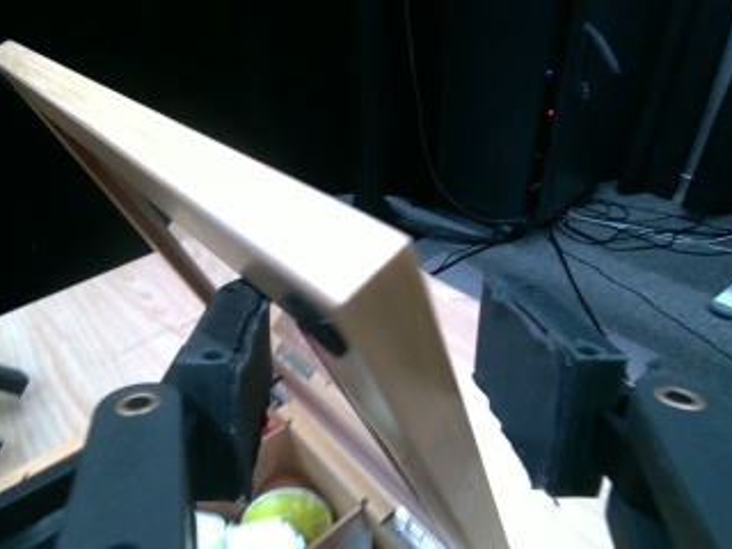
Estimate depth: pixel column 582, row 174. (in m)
1.8
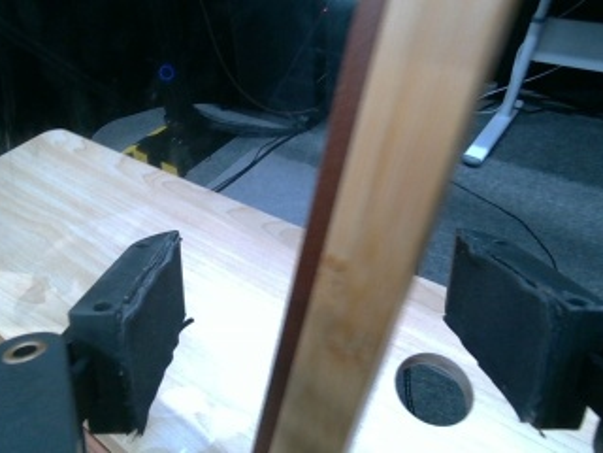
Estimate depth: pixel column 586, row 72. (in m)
1.7
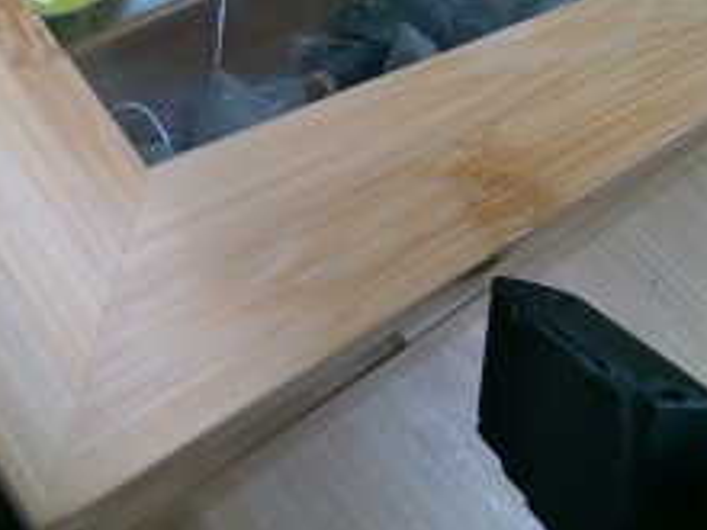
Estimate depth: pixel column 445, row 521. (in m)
0.2
